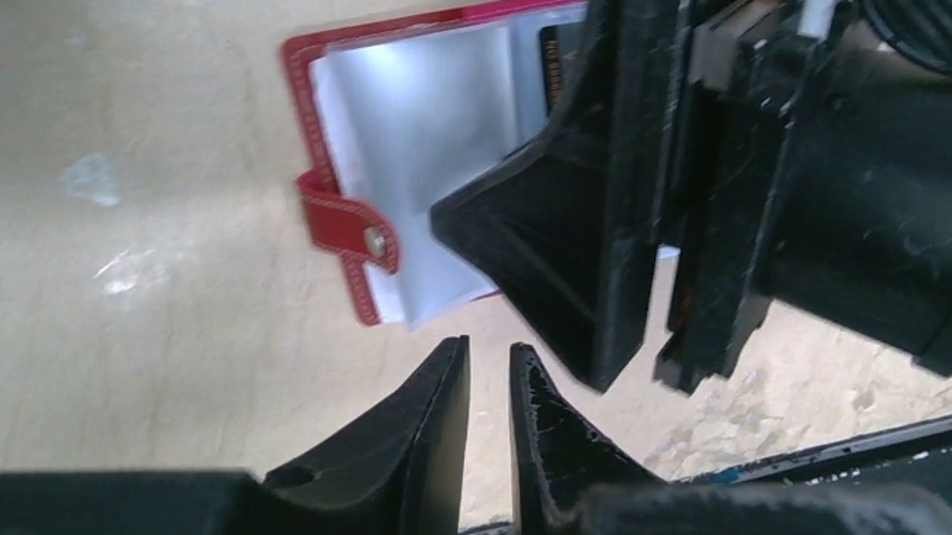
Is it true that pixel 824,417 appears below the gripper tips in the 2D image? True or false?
True.
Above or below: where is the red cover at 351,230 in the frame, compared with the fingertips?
Above.
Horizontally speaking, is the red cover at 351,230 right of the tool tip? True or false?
False.
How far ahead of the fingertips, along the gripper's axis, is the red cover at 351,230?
6.0 cm.
